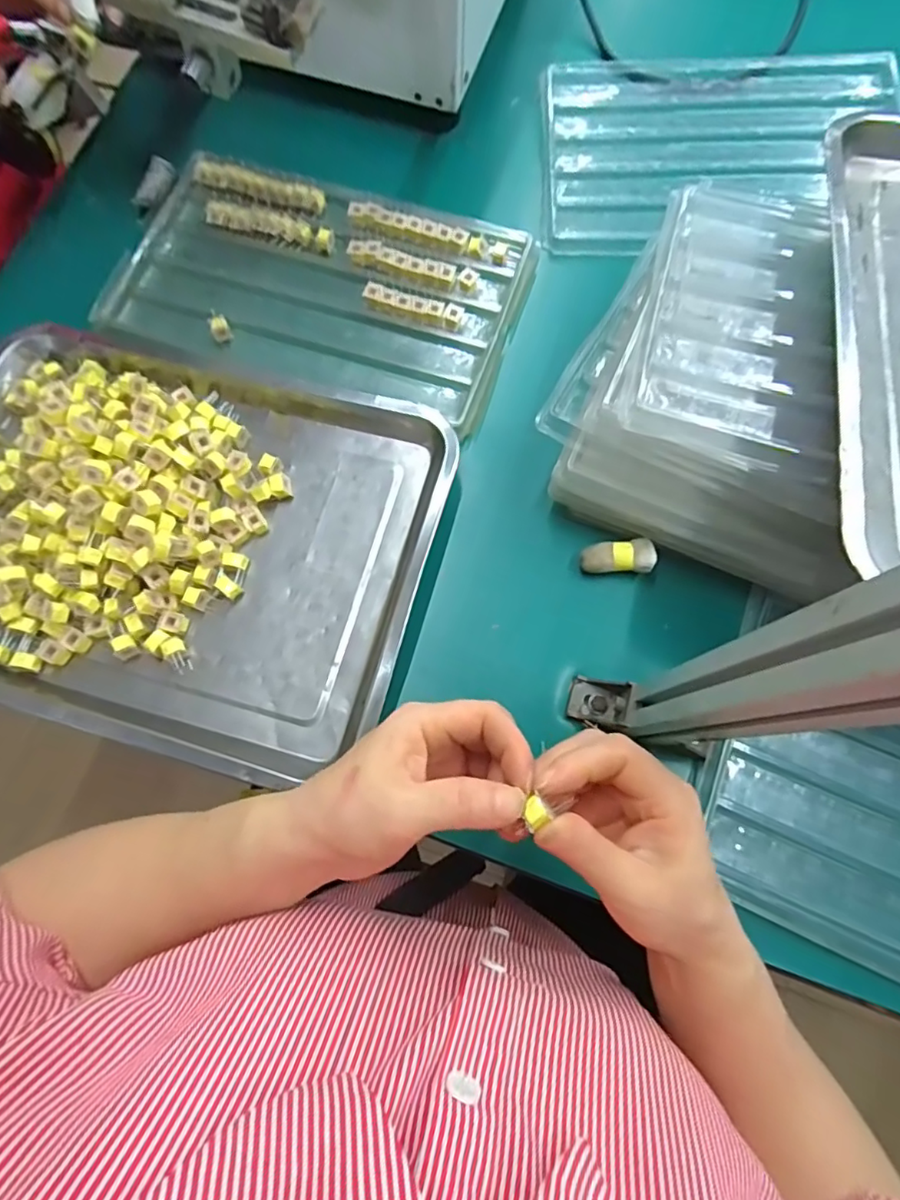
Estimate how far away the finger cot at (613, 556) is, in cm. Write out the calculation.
Edges: (579, 557), (657, 556)
Physical span ≈ 5.5 cm
Apparent span = √((657 − 579)² + (557 − 556)²) = 78 px
Focal length ≈ 570 px
Depth = focal length × physical span / apparent span = 570 × 5.5 / 78 = 40.2 cm
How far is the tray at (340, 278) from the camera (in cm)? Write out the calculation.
Edges: (146, 233), (510, 340)
Physical span ≈ 32.4 cm
Apparent span = √((510 − 146)² + (340 − 233)²) = 379 px
Depth = focal length × physical span / apparent span = 570 × 32.4 / 379 = 48.7 cm
